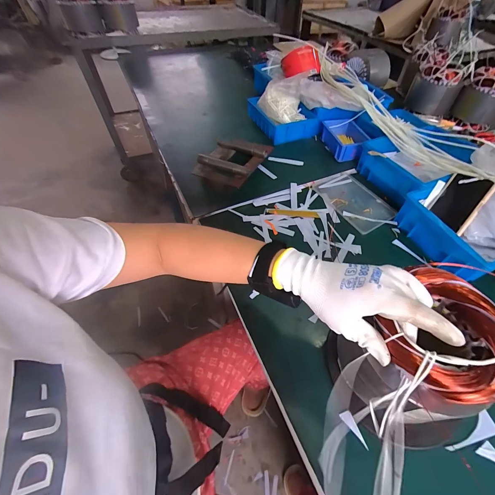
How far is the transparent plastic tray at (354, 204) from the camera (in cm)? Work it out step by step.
Edge pixels: (326, 177), (381, 225)
Physical span ~ 17.9 cm
Apparent span = sqrt((381 - 326)**2 + (225 - 177)**2) = 73 px
Focal length ~ 250 px
Depth = focal length * physical span / apparent span = 250 * 17.9 / 73 = 61.3 cm
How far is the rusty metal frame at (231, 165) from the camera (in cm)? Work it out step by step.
Edge pixels: (193, 172), (273, 148)
Physical span ~ 21.4 cm
Apparent span = sqrt((273 - 193)**2 + (172 - 148)**2) = 84 px
Depth = focal length * physical span / apparent span = 250 * 21.4 / 84 = 63.7 cm
